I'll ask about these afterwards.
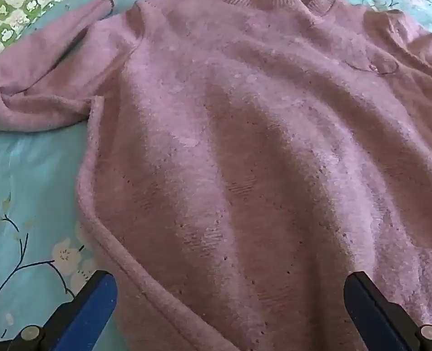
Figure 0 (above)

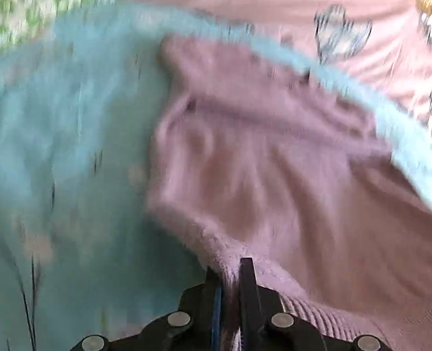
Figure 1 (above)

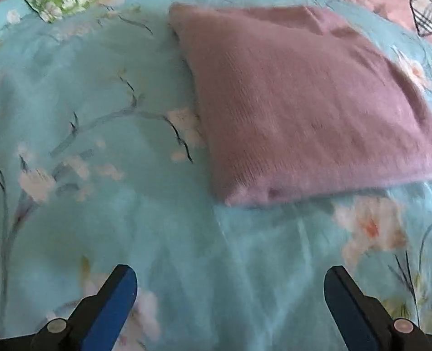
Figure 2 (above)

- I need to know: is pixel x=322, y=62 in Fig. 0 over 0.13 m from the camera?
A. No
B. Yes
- B
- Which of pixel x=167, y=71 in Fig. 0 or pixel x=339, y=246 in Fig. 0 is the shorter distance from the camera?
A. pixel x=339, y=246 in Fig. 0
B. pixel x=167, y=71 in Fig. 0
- A
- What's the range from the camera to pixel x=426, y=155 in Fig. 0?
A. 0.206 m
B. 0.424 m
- A
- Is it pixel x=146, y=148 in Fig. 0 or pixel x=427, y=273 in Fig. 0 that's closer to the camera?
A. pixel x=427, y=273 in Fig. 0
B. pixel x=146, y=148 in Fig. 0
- A
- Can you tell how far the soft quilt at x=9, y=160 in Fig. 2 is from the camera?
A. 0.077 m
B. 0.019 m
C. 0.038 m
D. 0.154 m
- D
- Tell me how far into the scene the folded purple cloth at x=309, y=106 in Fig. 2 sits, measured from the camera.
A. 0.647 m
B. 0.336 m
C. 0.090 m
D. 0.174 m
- D
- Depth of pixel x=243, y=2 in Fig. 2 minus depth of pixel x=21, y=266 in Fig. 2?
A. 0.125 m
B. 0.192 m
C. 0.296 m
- C
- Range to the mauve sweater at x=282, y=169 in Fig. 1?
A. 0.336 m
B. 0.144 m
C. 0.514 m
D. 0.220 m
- A
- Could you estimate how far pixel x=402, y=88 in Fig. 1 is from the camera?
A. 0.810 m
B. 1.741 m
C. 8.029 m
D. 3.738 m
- A
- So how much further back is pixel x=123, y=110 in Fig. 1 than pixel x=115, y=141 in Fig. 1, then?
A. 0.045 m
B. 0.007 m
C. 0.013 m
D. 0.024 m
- A
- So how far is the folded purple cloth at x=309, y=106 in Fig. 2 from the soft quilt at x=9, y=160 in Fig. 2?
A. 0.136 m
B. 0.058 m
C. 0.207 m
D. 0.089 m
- C
